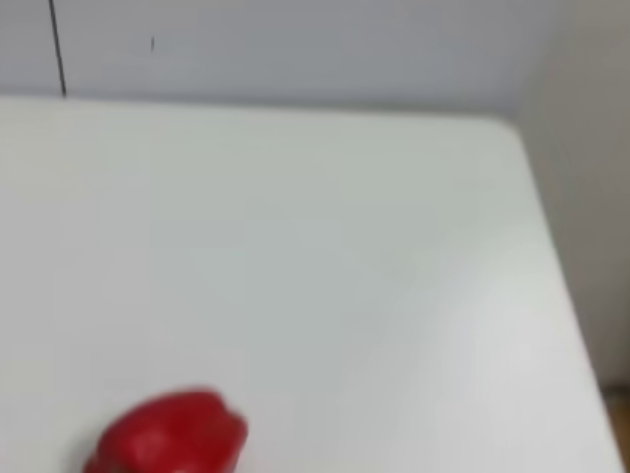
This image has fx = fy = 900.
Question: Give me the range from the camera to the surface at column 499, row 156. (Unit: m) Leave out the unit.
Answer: 0.804

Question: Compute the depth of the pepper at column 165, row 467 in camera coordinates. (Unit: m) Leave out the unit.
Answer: 0.491

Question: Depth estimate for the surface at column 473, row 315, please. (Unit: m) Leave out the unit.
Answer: 0.671

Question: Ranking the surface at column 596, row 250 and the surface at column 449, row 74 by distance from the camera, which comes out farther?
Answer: surface at column 596, row 250

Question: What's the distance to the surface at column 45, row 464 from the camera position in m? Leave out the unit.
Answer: 0.562

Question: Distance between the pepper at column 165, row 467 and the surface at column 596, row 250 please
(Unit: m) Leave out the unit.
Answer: 0.664

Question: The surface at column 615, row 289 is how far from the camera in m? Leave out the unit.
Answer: 1.081

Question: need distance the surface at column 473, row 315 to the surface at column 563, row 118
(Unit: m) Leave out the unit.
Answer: 0.266

